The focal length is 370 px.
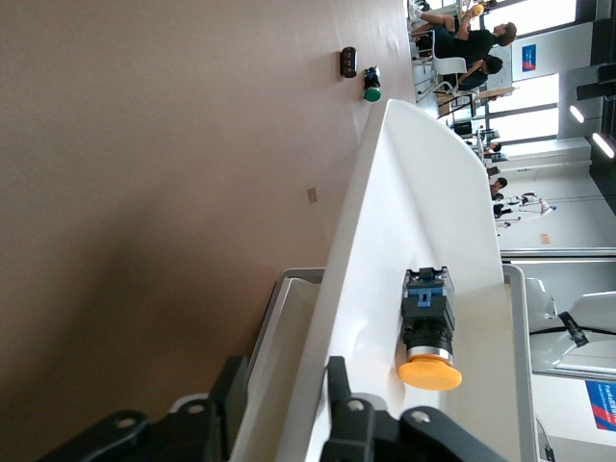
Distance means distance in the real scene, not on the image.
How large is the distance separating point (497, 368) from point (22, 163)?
0.40m

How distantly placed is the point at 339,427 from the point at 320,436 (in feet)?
0.13

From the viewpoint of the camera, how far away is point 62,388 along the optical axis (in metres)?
0.25

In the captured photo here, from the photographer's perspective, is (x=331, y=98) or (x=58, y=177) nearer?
(x=58, y=177)

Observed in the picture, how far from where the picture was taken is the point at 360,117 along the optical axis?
0.85 m

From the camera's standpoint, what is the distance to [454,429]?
0.337ft

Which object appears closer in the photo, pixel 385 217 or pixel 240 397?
pixel 240 397

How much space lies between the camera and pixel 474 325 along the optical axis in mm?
369

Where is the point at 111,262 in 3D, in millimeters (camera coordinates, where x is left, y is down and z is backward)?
(152, 21, -283)

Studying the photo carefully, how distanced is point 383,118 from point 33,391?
290 millimetres

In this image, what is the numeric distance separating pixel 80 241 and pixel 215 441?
0.22 metres

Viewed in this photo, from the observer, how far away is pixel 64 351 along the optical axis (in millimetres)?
248

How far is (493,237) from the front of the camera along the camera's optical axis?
36.2cm

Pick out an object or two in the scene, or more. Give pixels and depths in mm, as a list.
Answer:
- button (428,332): 268 mm

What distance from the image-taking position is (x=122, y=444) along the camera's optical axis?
0.10 meters

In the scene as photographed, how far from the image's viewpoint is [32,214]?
235mm

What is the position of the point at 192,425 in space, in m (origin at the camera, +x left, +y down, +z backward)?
(0.034, 0.056, -0.108)

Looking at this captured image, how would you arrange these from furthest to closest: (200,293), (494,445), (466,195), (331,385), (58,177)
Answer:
1. (200,293)
2. (466,195)
3. (494,445)
4. (58,177)
5. (331,385)
